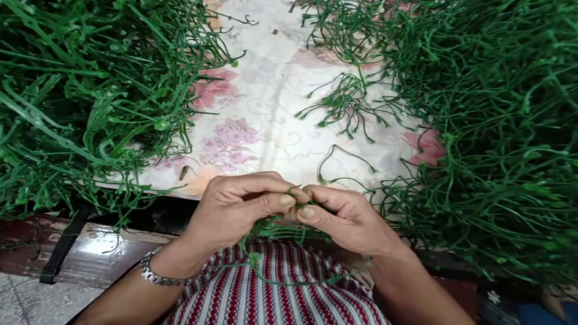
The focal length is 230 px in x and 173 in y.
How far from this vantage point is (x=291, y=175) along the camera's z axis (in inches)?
11.39

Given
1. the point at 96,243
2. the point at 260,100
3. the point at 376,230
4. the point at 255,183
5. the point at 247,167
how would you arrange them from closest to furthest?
the point at 255,183, the point at 376,230, the point at 247,167, the point at 260,100, the point at 96,243

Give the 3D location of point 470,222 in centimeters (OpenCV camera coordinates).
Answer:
(15.5, 6.9, 21.9)

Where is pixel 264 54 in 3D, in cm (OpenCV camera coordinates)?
(-4.0, -22.2, 35.5)

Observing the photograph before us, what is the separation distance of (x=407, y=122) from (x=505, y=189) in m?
0.17

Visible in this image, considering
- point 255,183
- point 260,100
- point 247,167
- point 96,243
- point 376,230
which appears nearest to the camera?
point 255,183

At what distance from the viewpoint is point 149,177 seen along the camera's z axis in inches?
10.28

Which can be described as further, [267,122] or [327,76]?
[327,76]

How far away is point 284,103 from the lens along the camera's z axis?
0.32m

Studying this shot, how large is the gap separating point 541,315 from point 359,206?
87.1 centimetres

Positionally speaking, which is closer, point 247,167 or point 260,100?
point 247,167

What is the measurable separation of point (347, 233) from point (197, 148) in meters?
0.21

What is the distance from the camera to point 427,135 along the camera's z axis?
337 mm

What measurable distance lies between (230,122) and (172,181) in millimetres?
126

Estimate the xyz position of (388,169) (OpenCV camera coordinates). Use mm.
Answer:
(126, 12, 313)

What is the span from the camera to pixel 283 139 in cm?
30.6

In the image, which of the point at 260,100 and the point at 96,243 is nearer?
the point at 260,100

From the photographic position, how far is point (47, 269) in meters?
0.44

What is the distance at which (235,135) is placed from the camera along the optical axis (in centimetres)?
30.0

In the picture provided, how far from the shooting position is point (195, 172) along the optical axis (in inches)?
10.72

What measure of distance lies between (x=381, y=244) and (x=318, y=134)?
0.607ft

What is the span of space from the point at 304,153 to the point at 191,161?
0.473 ft

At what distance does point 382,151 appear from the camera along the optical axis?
321 millimetres
